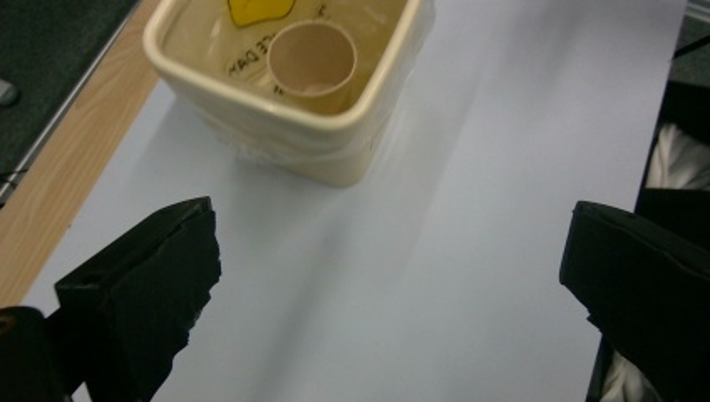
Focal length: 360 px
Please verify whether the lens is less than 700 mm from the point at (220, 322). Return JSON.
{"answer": true}
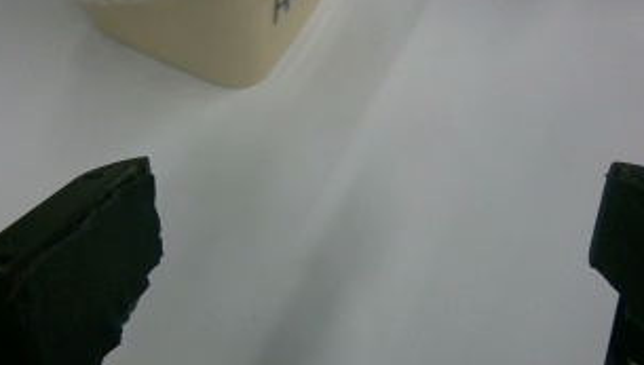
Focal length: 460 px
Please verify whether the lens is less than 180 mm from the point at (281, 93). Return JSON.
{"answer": false}
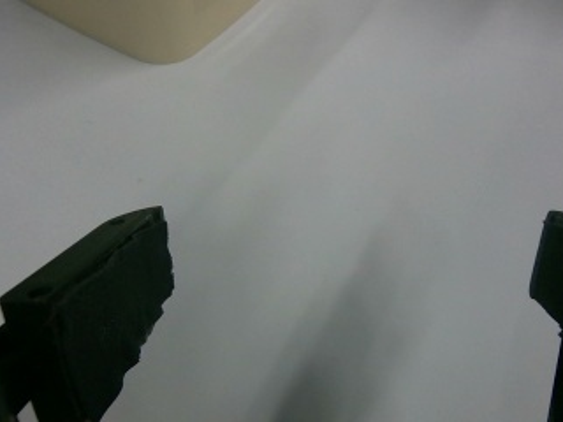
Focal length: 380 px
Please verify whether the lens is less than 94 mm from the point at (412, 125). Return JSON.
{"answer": false}
